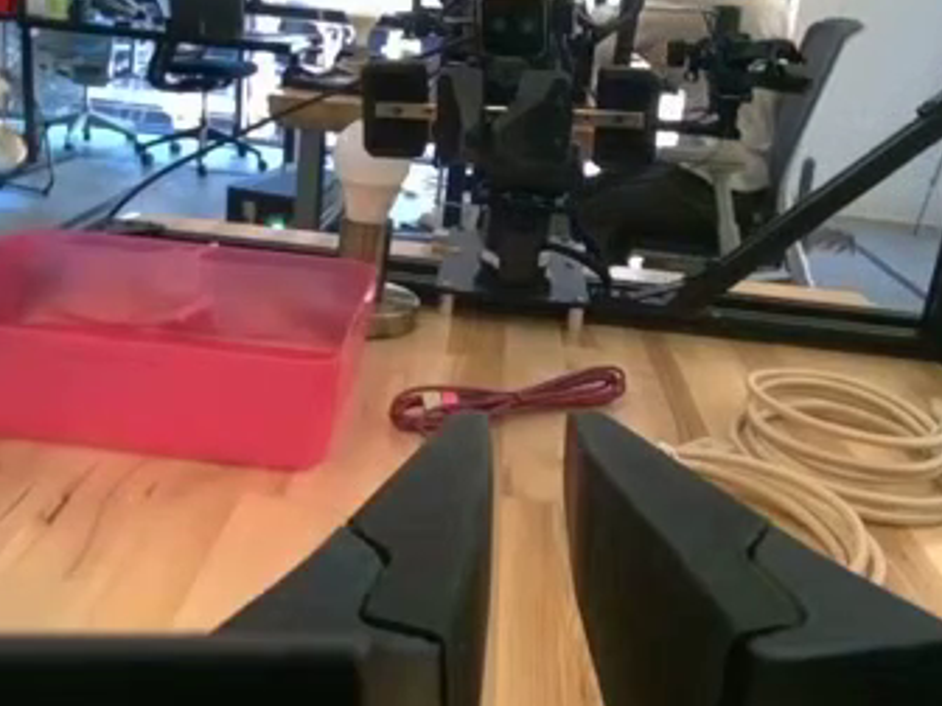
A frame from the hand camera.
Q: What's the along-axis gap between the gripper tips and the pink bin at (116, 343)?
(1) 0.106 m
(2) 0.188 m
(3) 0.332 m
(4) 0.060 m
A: (3) 0.332 m
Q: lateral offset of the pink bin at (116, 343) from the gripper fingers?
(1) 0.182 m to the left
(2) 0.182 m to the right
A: (1) 0.182 m to the left
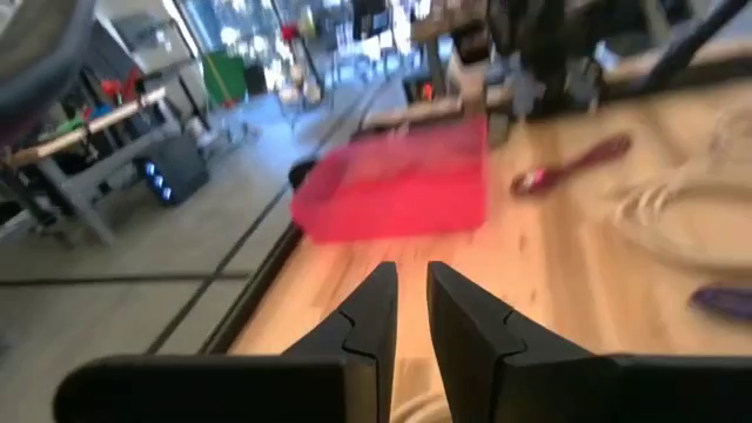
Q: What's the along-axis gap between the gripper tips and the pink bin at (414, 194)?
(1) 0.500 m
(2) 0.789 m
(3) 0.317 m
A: (3) 0.317 m
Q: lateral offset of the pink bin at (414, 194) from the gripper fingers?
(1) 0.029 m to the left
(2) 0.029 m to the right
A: (2) 0.029 m to the right
